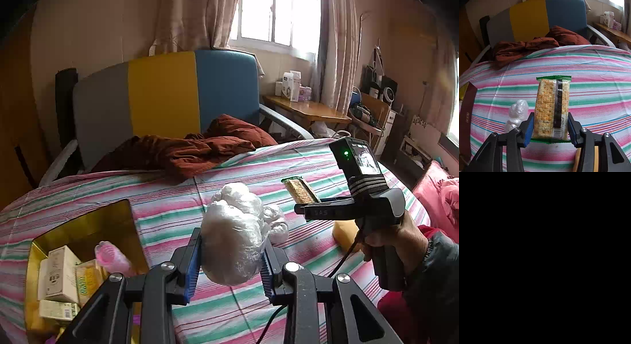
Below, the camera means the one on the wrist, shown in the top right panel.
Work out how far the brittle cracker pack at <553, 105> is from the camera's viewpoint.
10.8 cm

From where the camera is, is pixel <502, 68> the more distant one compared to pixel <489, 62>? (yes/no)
No

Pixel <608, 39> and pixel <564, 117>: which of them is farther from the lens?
Pixel <608, 39>

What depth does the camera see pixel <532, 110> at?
17.4 cm

